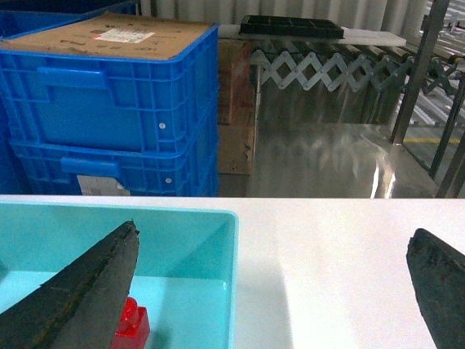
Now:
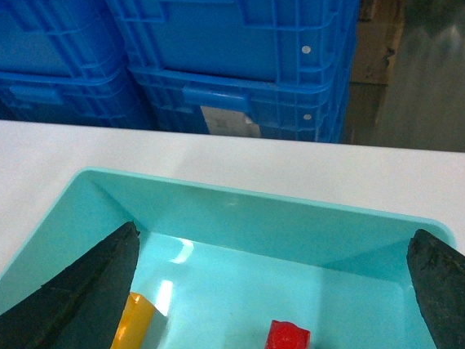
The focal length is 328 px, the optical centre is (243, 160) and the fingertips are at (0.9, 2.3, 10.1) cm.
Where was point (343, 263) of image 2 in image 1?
[180, 268]
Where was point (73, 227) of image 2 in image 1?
out of view
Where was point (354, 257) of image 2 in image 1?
[187, 259]
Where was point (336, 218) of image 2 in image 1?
[166, 219]
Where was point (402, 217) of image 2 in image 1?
[209, 211]
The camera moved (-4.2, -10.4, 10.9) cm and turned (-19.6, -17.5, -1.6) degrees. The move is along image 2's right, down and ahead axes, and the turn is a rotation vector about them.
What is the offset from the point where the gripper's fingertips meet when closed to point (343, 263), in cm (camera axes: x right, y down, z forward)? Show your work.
Match in image 1: (180, 268)
Lens distortion: small
Without the rotation = (180, 268) rotated by (19.6, 17.5, 1.6) degrees = (281, 150)
Disparity in y = 150 - 263 = -113 px
Pixels from centre = 150 - 160 = -10 px
Depth = (focal length * move down - pixels from centre * move ahead) / disparity = (328 * (-10.4) - (-10) * 10.9) / (-113) = (-3411.2 - (-109)) / (-113) = -3302.2 / (-113) = 29.2 cm
Right of the camera = (x - centre x) * depth / focal length = (343 - 243) * 29.2 / 328 = 8.9 cm
Down from the camera = (y - centre y) * depth / focal length = (263 - 160) * 29.2 / 328 = 9.2 cm
Offset = (right, down, depth) - fingertips = (8.9, 9.2, 29.2) - (0.9, 2.3, 10.1) = (8.0, 6.9, 19.1) cm
Is that point where the fingertips would close? no
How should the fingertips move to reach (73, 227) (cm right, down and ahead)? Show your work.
Match in image 1: out of view, so can't triangulate
Depth ~ 29.9 cm
Right of the camera = (x - centre x) * depth / focal length = (73 - 243) * 29.9 / 328 = -15.5 cm
Down from the camera = (y - centre y) * depth / focal length = (227 - 160) * 29.9 / 328 = 6.1 cm
Offset = (right, down, depth) - fingertips = (-15.5, 6.1, 29.9) - (0.9, 2.3, 10.1) = (-16.4, 3.8, 19.8) cm
Is that point where the fingertips would close? no
